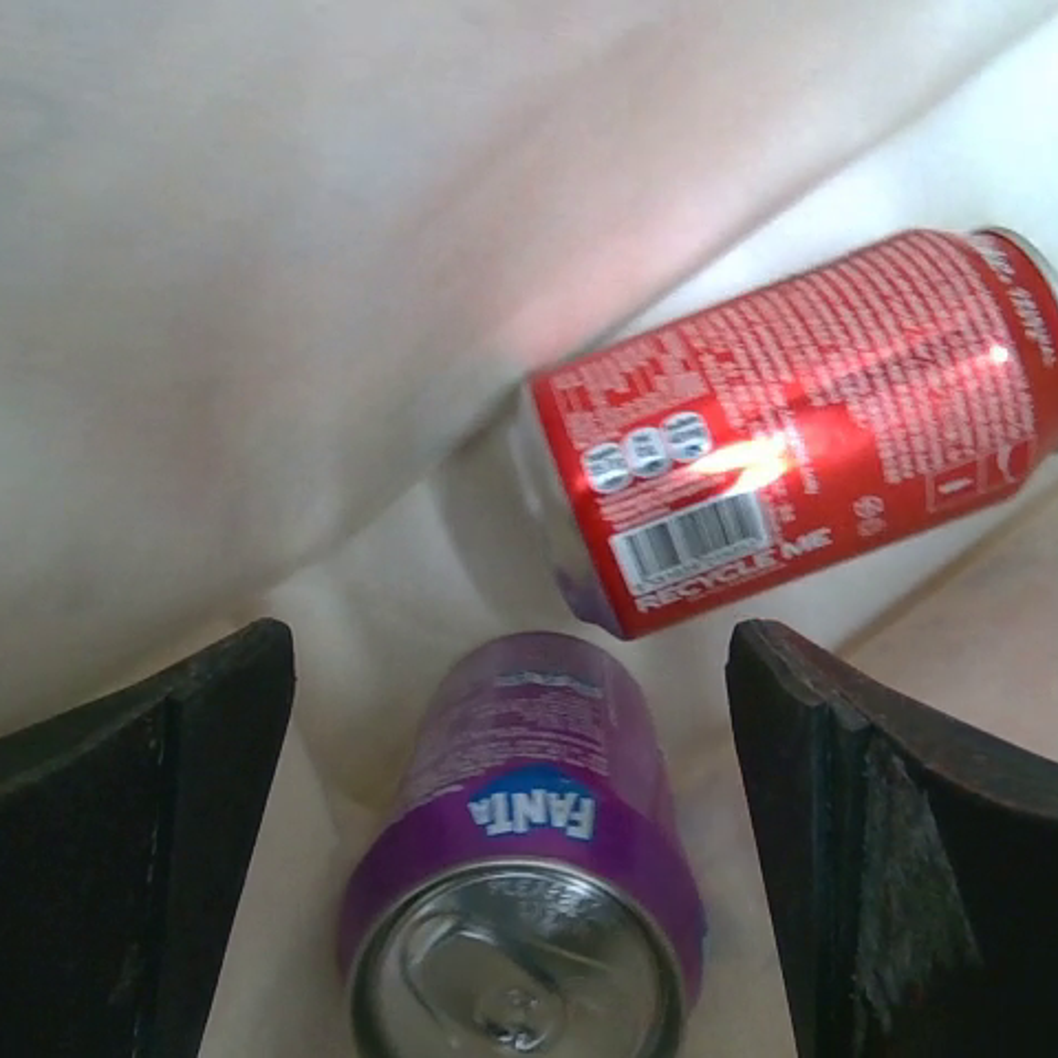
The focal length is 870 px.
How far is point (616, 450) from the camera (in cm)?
17.5
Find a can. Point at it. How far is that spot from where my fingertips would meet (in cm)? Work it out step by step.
Where the fingertips would meet: pixel (512, 634), depth ~ 14.9 cm
Can: pixel (525, 913), depth ~ 13.3 cm
Forward = object depth - fingertip depth = 13.3 - 14.9 = -1.6 cm
Right of the fingertips ~ 0.3 cm
Down from the fingertips ~ 4.1 cm
Total distance = sqrt(forward**2 + right**2 + down**2) = sqrt((-1.6)**2 + 0.3**2 + 4.1**2) = 4.4 cm
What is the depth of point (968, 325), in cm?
17.0
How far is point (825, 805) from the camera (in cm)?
10.3
